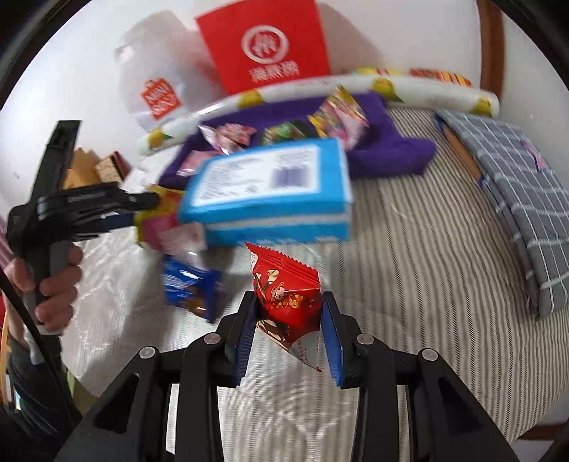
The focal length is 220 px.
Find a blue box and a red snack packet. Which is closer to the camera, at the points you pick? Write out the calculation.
Blue box: at (285, 191), depth ≈ 16.5 cm
Red snack packet: at (287, 286), depth ≈ 10.7 cm
Comparison: 10.7 < 16.5
Answer: red snack packet
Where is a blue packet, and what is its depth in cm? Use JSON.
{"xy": [192, 289], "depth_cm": 16.8}
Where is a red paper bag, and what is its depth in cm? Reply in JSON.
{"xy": [277, 55], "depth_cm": 30.5}
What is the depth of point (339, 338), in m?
0.08
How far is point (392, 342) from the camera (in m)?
0.14
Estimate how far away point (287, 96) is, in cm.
33.8
